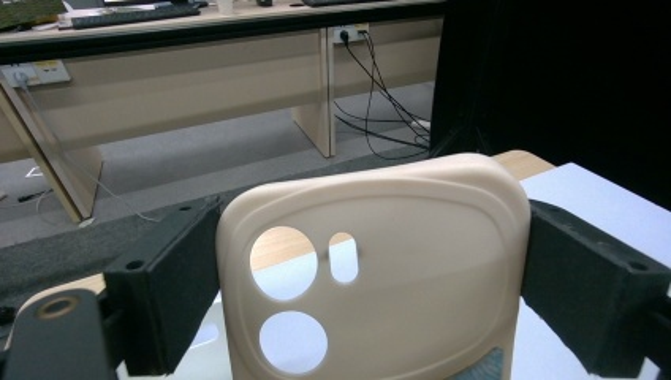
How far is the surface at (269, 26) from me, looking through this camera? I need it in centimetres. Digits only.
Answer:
103.3
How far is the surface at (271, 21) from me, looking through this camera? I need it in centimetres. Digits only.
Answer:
102.7
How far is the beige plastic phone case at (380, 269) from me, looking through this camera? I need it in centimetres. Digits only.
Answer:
8.6
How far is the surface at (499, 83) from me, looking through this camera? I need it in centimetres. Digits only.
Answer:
128.9
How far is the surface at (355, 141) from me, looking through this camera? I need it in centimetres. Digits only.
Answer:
197.4
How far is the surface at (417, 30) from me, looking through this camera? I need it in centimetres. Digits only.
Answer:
164.0
